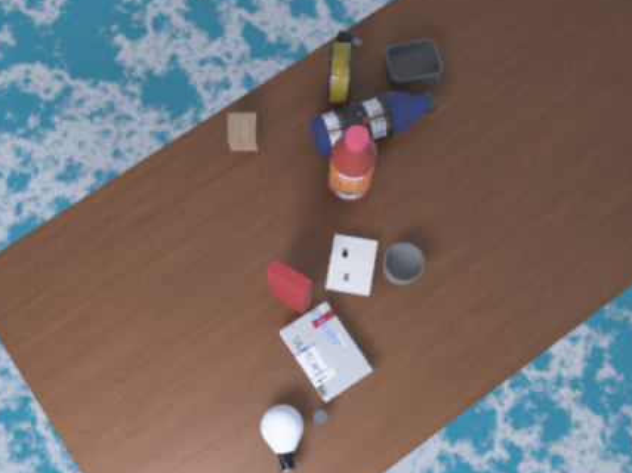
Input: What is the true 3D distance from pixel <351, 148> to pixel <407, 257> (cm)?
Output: 20.1
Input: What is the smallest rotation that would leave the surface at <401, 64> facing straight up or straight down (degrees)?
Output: 0
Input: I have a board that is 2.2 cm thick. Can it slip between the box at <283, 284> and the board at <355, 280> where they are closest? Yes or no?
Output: Yes.
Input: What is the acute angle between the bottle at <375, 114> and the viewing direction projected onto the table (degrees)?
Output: 67
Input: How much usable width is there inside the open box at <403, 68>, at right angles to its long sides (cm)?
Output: 5.8
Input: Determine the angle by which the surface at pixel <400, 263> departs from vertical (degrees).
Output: 90
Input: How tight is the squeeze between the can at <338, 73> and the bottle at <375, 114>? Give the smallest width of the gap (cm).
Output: 1.0
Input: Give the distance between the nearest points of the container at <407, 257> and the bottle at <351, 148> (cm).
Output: 9.3
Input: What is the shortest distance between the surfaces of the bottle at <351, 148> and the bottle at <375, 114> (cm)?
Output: 1.1
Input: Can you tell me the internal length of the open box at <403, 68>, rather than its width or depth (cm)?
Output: 7.5
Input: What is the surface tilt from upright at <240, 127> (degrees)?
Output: 90
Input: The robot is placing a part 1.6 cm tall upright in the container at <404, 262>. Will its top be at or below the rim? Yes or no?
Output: Yes.
